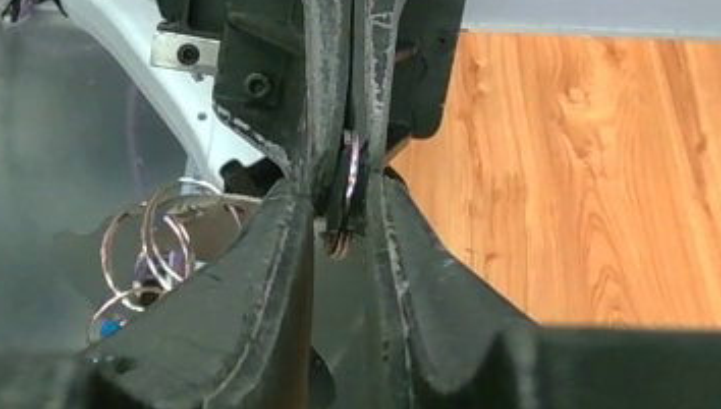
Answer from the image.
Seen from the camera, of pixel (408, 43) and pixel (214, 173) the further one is pixel (214, 173).
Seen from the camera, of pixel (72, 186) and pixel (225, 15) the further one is pixel (72, 186).
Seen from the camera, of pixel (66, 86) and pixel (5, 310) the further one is pixel (66, 86).
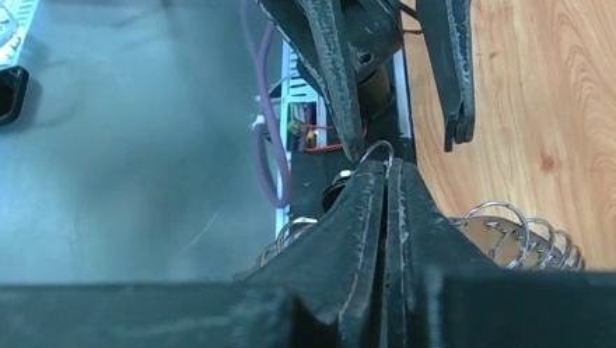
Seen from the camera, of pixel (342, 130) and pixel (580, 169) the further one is pixel (580, 169).
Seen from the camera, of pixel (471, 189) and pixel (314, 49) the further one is pixel (471, 189).
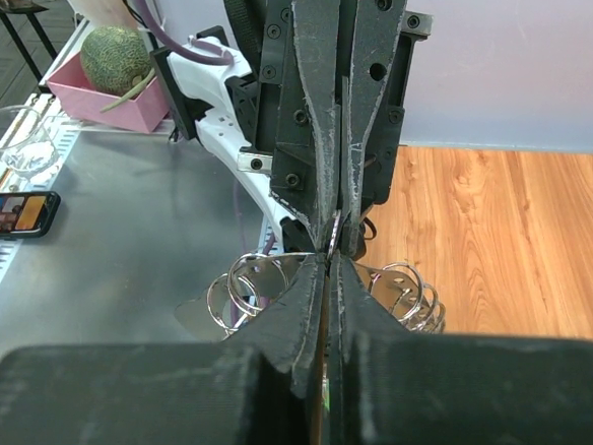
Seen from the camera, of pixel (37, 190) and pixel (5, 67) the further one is pixel (5, 67).
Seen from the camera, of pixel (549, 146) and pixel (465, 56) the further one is pixel (549, 146).
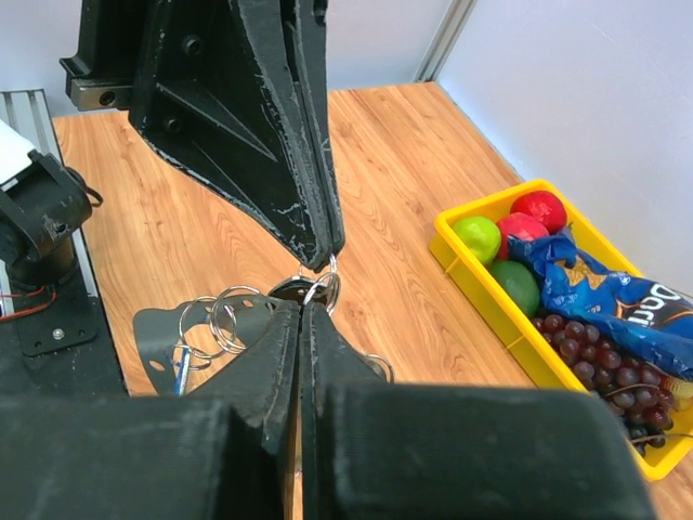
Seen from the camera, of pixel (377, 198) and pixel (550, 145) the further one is pixel (550, 145).
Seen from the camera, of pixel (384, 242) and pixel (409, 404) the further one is pixel (384, 242).
